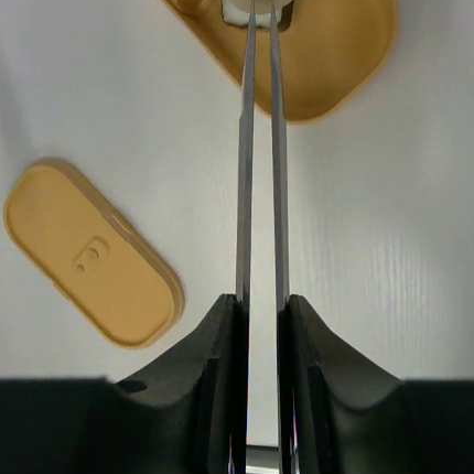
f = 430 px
[request] camera to the mustard-orange oval plastic lid near [58, 219] distance pls
[reply] The mustard-orange oval plastic lid near [58, 219] is at a depth of 14.9 in.
[request] The mustard-orange oval plastic lid near [58, 219] — how long is it?
[reply] Along its longest axis, the mustard-orange oval plastic lid near [58, 219] measures 7.3 in.
